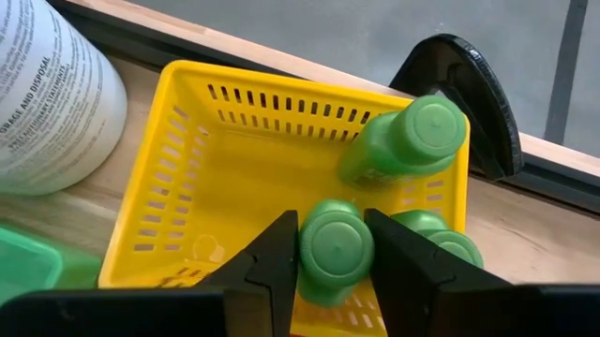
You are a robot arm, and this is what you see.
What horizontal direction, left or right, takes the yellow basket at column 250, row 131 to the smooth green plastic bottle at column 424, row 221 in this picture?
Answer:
right
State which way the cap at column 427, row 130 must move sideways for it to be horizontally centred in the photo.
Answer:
left
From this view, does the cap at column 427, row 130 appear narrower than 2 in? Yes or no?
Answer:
Yes.
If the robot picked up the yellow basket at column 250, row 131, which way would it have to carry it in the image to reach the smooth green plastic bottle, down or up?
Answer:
down
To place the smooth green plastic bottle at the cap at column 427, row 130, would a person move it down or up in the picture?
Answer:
up
